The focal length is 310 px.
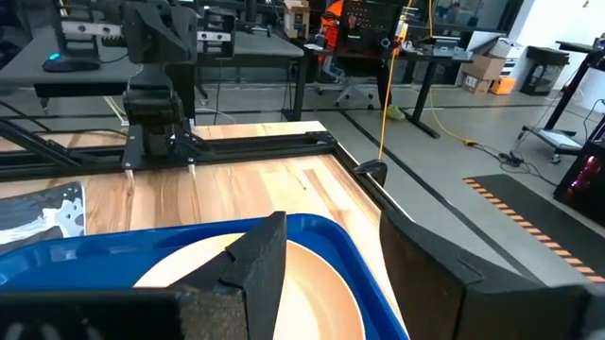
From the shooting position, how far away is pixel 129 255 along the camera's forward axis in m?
0.394

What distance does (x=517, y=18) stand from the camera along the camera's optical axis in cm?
438.6

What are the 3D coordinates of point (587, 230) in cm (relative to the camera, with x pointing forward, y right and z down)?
(202.3, 185.1, 40.7)

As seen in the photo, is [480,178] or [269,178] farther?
[480,178]

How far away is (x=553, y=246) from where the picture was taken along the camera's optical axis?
6.021ft

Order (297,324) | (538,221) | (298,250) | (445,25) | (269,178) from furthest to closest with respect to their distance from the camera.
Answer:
1. (445,25)
2. (538,221)
3. (269,178)
4. (298,250)
5. (297,324)

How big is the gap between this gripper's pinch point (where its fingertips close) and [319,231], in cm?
37.4

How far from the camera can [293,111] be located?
260.1 cm

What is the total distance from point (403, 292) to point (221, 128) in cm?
70.5

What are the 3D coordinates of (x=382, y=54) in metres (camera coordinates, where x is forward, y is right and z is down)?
(2.262, 0.544, -0.853)

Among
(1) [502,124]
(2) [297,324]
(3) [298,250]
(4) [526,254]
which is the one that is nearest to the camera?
(2) [297,324]

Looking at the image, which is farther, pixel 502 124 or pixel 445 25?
pixel 445 25

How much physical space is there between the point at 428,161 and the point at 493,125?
5.062 feet

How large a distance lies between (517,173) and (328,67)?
206.1 centimetres

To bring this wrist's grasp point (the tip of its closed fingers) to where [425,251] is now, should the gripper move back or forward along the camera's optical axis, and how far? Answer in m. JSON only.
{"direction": "back", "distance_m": 0.035}

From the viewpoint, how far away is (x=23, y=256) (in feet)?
1.171

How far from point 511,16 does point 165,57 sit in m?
5.571

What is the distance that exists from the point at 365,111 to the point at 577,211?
1970 mm

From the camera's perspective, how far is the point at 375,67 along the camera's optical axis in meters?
2.771

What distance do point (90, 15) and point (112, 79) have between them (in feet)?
1.827

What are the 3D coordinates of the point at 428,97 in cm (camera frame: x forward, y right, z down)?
(406.4, 159.2, -95.7)

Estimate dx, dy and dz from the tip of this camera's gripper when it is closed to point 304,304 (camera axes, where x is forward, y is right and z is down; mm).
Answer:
(260, -15, 144)

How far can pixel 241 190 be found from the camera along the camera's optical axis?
1.811 ft

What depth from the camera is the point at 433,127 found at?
3.204m

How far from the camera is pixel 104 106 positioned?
262.7 centimetres

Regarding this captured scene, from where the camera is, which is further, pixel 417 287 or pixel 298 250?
pixel 298 250

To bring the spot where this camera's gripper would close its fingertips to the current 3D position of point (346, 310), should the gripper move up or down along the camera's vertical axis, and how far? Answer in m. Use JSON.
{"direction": "down", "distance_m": 0.140}
